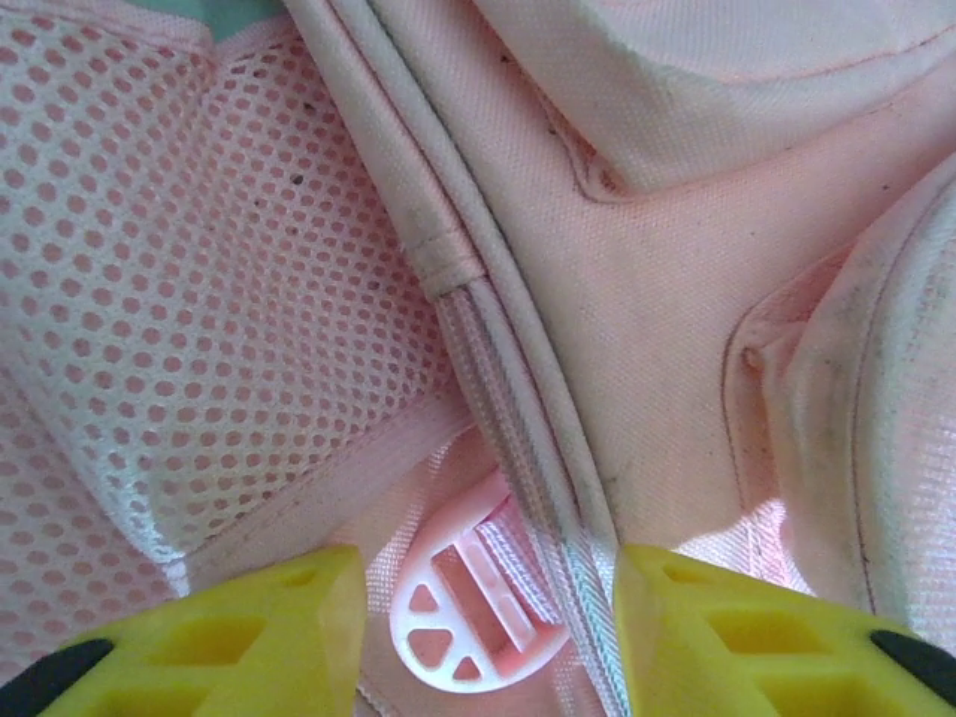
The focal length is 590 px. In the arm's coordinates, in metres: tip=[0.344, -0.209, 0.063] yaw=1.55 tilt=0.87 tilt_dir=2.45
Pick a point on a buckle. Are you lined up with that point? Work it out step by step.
Buckle: at (460, 616)
Spot straight below the gripper: (460, 569)
Gap right in the picture ≈ 0.002 m
Gap up in the picture ≈ -0.008 m
Picture right, in the arm's axes = (cos(yaw), sin(yaw)) = (cos(1.55), sin(1.55)) = (0.021, 1.000)
Picture up, in the arm's axes = (-sin(yaw), cos(yaw)) = (-1.000, 0.021)
Move = gap right · picture right + gap up · picture up = 0.002 · (0.021, 1.000) + (-0.008) · (-1.000, 0.021) = (0.008, 0.002) m
Target = tip + move = (0.344, -0.209) + (0.008, 0.002) = (0.352, -0.207) m
Distance to move = √(0.008² + 0.002²) = 0.008 m
Lined up (within 0.02 m)? 0.008 < 0.02, so yes
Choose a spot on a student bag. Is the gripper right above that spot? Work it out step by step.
Student bag: at (628, 299)
Spot straight below the gripper: (460, 569)
Gap right in the picture ≈ 0.011 m
Gap up in the picture ≈ 0.043 m
Picture right, in the arm's axes = (cos(yaw), sin(yaw)) = (cos(1.55), sin(1.55)) = (0.021, 1.000)
Picture up, in the arm's axes = (-sin(yaw), cos(yaw)) = (-1.000, 0.021)
Move = gap right · picture right + gap up · picture up = 0.011 · (0.021, 1.000) + 0.043 · (-1.000, 0.021) = (-0.043, 0.012) m
Target = tip + move = (0.344, -0.209) + (-0.043, 0.012) = (0.301, -0.197) m
Distance to move = √((-0.043)² + 0.012²) = 0.045 m
Lined up (within 0.02 m)? 0.045 ≥ 0.02, so no
